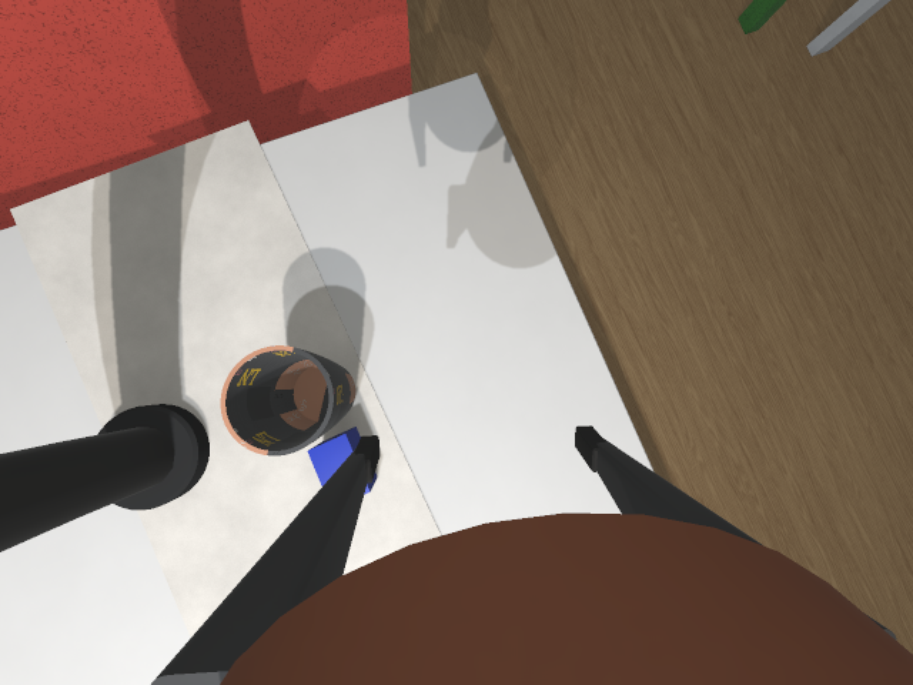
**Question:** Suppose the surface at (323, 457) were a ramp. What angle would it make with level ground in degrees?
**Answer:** 0

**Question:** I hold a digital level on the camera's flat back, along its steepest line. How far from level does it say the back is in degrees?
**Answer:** 7

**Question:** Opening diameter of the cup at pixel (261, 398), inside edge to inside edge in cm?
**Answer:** 7

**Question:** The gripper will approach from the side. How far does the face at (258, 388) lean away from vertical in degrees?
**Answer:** 3

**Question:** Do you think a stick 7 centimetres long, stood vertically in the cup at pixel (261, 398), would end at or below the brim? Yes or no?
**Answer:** Yes

